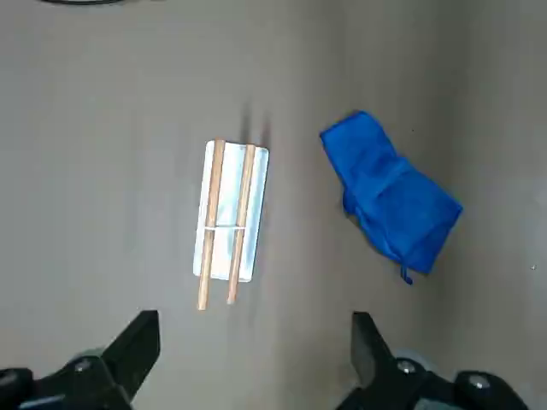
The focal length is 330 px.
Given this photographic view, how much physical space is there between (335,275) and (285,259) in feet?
0.323

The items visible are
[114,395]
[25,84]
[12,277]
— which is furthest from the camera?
[12,277]

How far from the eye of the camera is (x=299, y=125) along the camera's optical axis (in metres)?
0.570

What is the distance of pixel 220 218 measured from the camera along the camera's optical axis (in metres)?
0.542

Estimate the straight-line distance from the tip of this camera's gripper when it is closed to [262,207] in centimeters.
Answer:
43.7

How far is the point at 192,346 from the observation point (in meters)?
0.623

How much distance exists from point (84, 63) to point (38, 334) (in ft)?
1.625

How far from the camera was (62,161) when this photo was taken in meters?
0.567

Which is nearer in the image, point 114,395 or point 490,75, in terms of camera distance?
point 114,395

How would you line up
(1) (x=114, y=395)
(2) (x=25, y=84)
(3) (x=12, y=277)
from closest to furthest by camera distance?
(1) (x=114, y=395) < (2) (x=25, y=84) < (3) (x=12, y=277)

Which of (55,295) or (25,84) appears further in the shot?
(55,295)

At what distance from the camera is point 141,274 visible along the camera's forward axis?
60.0 cm

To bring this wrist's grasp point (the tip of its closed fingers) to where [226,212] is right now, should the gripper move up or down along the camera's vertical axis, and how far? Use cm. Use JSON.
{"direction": "up", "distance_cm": 4.7}

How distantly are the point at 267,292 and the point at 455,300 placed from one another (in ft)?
1.172

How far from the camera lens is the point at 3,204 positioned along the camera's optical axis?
0.575 meters

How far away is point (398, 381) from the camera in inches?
3.53

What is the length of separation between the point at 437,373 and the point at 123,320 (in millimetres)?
609

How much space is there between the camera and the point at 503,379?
0.646 m

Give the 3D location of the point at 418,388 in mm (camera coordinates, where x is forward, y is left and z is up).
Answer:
(87, -38, -48)

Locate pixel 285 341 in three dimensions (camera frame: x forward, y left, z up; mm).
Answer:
(627, -19, -249)

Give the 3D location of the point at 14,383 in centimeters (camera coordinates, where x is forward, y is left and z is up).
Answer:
(9.0, 7.1, -4.7)

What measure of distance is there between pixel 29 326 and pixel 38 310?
0.037m

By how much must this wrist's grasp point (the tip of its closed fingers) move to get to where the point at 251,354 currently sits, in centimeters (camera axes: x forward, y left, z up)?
(47.3, 3.6, -22.6)

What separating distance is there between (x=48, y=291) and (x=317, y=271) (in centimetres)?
49.4

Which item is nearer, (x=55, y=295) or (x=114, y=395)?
(x=114, y=395)

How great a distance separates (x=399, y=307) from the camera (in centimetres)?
62.2

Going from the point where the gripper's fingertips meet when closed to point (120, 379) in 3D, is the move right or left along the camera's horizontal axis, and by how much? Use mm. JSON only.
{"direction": "left", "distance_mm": 42}
